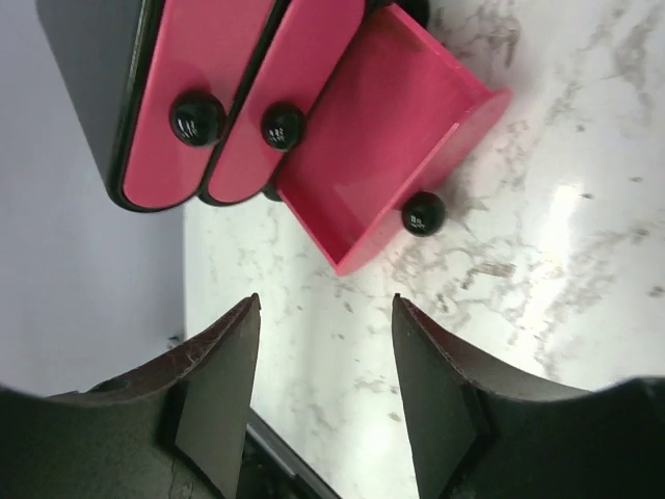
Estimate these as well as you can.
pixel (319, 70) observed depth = 254 millimeters
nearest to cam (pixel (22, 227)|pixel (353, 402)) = pixel (353, 402)
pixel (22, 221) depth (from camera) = 525 millimeters
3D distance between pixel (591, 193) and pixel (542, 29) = 98 millimeters
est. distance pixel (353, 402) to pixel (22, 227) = 481 millimeters
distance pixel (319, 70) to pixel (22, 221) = 485 millimeters
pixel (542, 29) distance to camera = 229 millimeters
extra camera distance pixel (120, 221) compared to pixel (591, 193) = 388 millimeters
